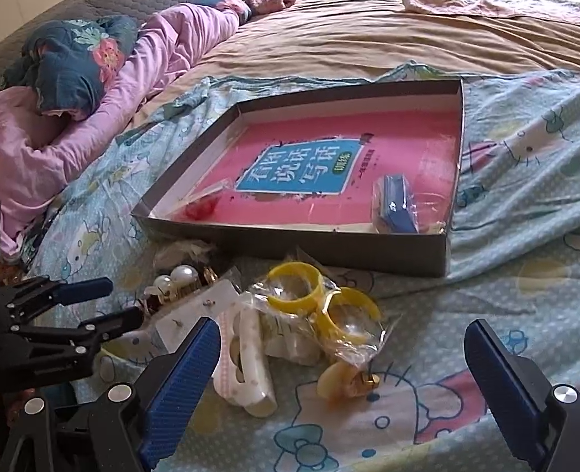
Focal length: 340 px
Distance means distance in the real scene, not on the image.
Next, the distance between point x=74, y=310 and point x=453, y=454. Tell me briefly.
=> Straight-line distance, point x=74, y=310 to point x=453, y=454: 39.2 cm.
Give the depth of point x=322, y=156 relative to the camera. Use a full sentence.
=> Point x=322, y=156 has a depth from the camera of 33.2 cm.
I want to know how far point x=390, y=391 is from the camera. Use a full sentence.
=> Point x=390, y=391 lies at roughly 16.2 cm from the camera.
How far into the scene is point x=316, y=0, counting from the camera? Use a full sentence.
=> The depth of point x=316, y=0 is 122.3 cm.
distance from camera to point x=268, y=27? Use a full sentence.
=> Relative to the camera, point x=268, y=27 sits at a depth of 107.0 cm.
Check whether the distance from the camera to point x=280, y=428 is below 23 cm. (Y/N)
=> Y
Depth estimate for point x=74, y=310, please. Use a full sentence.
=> The z-distance from the camera to point x=74, y=310 is 33.3 cm.
